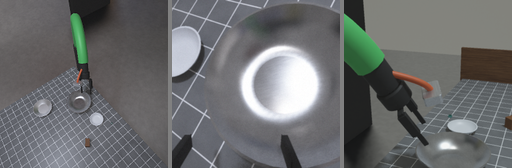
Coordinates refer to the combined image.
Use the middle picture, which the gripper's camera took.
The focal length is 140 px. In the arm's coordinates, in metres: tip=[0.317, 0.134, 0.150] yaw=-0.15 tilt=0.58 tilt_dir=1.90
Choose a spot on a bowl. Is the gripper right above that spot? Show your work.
Bowl: pixel (177, 51)
Spot straight below the gripper: (253, 134)
Offset right in the image ≈ -0.147 m
Offset up in the image ≈ 0.135 m
Image right, in the arm's axes = (cos(yaw), sin(yaw)) = (cos(-0.15), sin(-0.15)) = (0.989, -0.149)
Image up, in the arm's axes = (-sin(yaw), cos(yaw)) = (0.149, 0.989)
Move = offset right × image right + offset up × image up = -0.147 × (0.989, -0.149) + 0.135 × (0.149, 0.989) = (-0.125, 0.155) m
Goal = tip + move = (0.317, 0.134) + (-0.125, 0.155) = (0.192, 0.289) m
Distance to move = √((-0.125)² + 0.155²) = 0.199 m
Lined up (within 0.02 m)? 0.199 ≥ 0.02, so no
